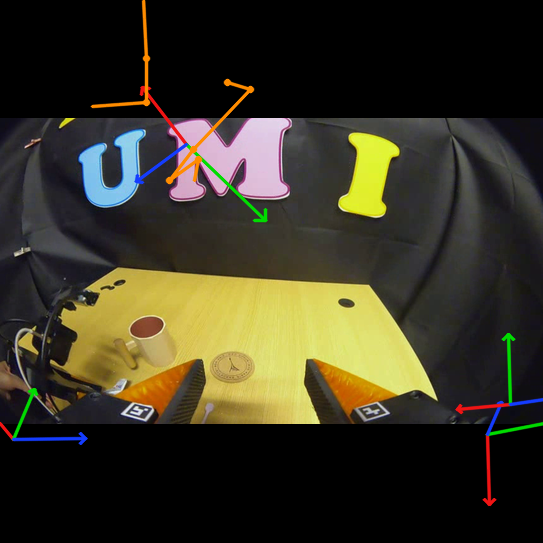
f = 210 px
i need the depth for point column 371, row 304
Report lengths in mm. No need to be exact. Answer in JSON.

{"result_mm": 568}

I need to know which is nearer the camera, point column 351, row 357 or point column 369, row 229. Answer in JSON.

{"result": "point column 351, row 357"}

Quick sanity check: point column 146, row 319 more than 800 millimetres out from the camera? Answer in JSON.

{"result": false}

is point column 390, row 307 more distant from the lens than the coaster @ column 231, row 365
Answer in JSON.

{"result": true}

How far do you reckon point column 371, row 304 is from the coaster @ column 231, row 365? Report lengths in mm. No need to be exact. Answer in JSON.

{"result_mm": 454}

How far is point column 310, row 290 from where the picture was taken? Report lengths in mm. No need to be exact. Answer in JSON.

{"result_mm": 657}

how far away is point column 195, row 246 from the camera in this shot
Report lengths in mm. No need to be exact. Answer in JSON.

{"result_mm": 677}

